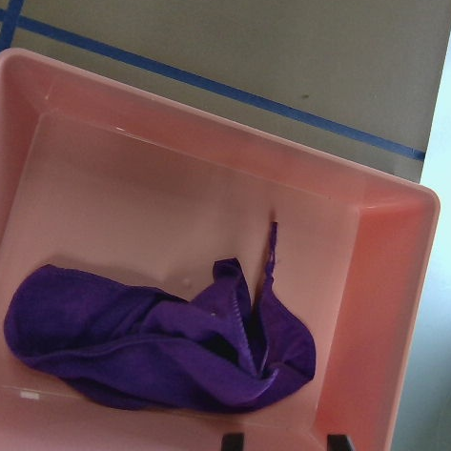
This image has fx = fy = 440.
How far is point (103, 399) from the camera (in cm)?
36.6
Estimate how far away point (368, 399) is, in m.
0.36
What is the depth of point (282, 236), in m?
0.41
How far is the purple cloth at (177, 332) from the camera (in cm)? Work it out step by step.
True size ≈ 22.7 cm
Edges: (23, 362), (290, 311)
Size in the image = √((290 - 23)² + (362 - 311)²) = 272 px
Distance = focal length × true size / size in the image = 440 × 22.7 / 272 = 36.7 cm
